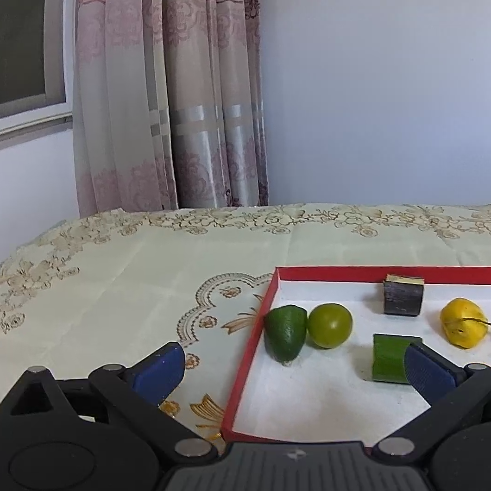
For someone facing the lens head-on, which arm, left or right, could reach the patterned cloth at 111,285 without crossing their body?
right
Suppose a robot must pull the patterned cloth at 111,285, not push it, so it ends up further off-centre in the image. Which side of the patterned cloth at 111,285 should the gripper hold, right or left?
left
